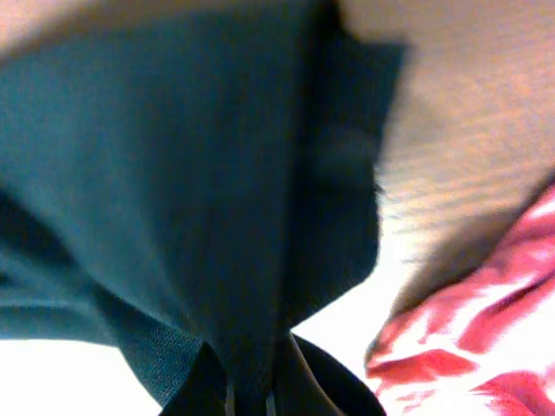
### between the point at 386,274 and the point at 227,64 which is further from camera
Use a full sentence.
Of the point at 386,274 and the point at 227,64, the one farther from the camera is the point at 386,274.

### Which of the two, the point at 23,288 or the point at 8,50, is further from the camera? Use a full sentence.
Between the point at 23,288 and the point at 8,50, the object deeper in the scene is the point at 23,288.

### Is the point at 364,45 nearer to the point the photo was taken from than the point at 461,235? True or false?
True.

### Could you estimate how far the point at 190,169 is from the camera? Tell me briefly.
The point at 190,169 is at a depth of 16.7 cm.

